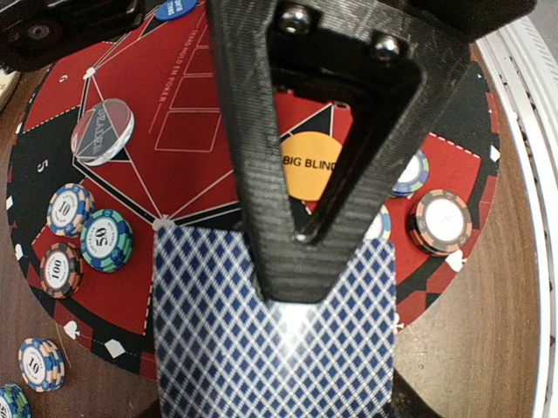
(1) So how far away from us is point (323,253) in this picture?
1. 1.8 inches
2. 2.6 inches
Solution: 2. 2.6 inches
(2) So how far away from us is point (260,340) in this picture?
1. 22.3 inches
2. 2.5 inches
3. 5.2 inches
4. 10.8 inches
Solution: 2. 2.5 inches
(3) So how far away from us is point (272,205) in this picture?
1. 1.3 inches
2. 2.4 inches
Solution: 2. 2.4 inches
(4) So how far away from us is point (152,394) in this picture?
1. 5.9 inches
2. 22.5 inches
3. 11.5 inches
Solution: 1. 5.9 inches
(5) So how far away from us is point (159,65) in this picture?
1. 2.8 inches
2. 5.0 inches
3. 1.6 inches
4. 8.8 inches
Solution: 4. 8.8 inches
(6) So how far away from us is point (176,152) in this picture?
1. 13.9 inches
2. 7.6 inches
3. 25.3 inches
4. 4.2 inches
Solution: 2. 7.6 inches
